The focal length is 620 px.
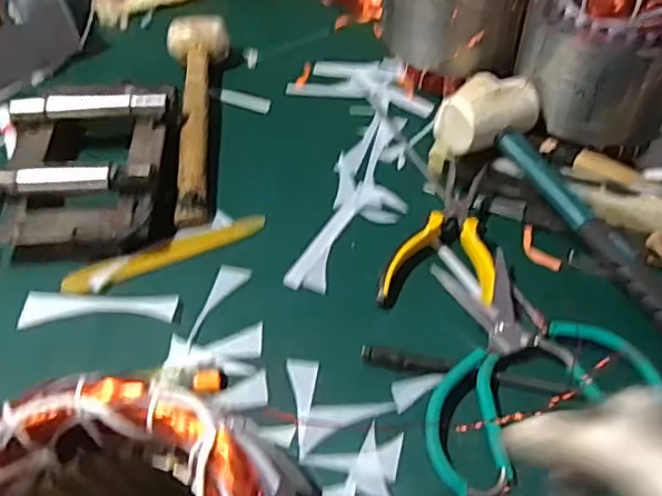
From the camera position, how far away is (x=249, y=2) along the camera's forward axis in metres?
0.791

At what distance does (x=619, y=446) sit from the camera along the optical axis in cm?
18.3

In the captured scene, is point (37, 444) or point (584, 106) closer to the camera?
point (37, 444)

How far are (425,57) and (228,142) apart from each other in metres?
0.218

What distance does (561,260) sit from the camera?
49.6 centimetres

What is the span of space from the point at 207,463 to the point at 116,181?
34.4 centimetres

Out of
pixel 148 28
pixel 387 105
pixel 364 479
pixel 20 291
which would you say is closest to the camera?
pixel 364 479

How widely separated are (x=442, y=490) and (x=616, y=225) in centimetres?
26.7

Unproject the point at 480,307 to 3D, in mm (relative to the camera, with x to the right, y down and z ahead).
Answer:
(111, 45, 454)

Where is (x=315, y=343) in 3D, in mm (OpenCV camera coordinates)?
(-11, 72, 464)

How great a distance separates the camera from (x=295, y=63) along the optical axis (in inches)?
27.42

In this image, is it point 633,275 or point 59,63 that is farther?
point 59,63

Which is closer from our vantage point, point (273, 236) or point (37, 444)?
point (37, 444)

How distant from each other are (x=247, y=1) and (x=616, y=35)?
18.22 inches

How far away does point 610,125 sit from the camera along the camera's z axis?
527mm

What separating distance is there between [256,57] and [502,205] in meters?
0.330

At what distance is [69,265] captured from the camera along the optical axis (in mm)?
521

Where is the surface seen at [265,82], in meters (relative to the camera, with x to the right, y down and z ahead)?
(-0.068, -0.172, 0.675)

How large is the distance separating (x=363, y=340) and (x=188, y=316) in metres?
0.136

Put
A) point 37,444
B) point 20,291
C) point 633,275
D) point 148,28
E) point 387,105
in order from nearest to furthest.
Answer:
point 37,444 < point 633,275 < point 20,291 < point 387,105 < point 148,28

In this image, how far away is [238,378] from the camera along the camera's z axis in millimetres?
445

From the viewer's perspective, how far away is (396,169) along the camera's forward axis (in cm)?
58.2

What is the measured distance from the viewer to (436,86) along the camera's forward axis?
0.649m
